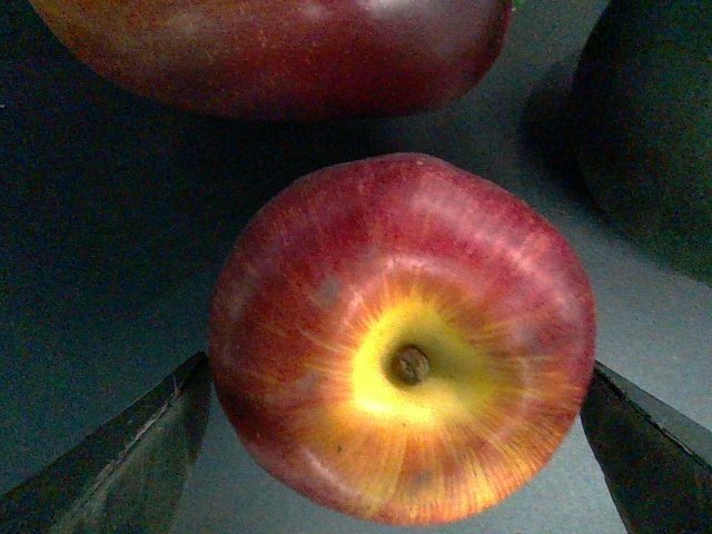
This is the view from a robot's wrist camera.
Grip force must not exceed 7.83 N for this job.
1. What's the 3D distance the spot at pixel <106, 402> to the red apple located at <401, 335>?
12.0 cm.
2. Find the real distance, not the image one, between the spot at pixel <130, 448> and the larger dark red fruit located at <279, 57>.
7.4 cm.
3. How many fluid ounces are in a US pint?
There are 16 US fluid ounces in a US pint.
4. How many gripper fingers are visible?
Two gripper fingers are visible.
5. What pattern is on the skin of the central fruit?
Streaks radiating from the stem.
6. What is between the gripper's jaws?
A red and yellow apple.
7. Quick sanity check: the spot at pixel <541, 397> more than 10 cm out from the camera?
Nope.
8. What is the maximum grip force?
7.83 N
